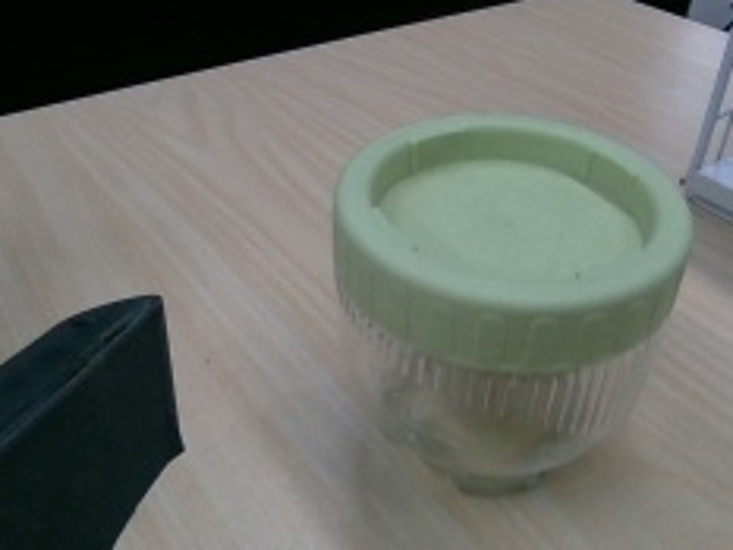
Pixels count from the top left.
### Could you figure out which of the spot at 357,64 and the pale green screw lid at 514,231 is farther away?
The spot at 357,64.

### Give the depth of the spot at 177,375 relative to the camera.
Roughly 21.5 cm.

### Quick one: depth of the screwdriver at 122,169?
This image doesn't seem to have a screwdriver in it.

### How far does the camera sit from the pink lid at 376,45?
I can't spot any pink lid.

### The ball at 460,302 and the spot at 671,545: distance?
I don't see the ball anywhere in the frame.

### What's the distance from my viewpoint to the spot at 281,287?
Roughly 24.6 cm.

